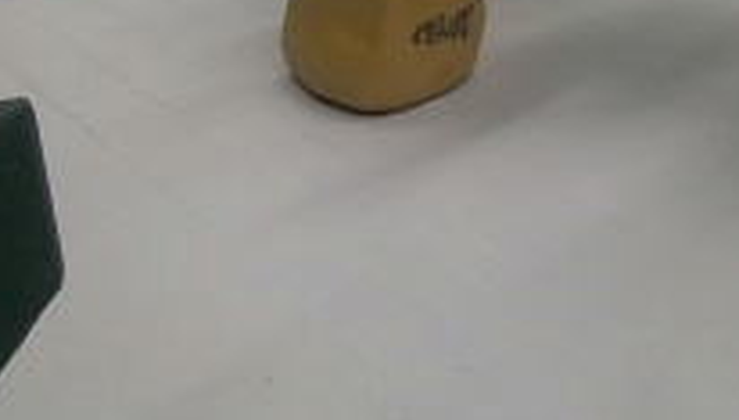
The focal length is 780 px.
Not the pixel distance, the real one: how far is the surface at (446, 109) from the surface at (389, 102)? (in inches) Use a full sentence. The distance of the surface at (446, 109) from the surface at (389, 102) is about 1 inch.
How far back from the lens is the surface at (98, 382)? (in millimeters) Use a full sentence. The z-distance from the camera to the surface at (98, 382) is 193 millimeters.
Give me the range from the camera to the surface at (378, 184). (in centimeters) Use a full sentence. The z-distance from the camera to the surface at (378, 184) is 27 centimeters.
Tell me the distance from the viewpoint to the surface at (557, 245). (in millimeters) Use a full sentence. The depth of the surface at (557, 245) is 244 millimeters.
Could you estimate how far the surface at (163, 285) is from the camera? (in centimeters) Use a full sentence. Seen from the camera, the surface at (163, 285) lies at a depth of 22 centimeters.
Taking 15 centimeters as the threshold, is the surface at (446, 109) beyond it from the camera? Yes.
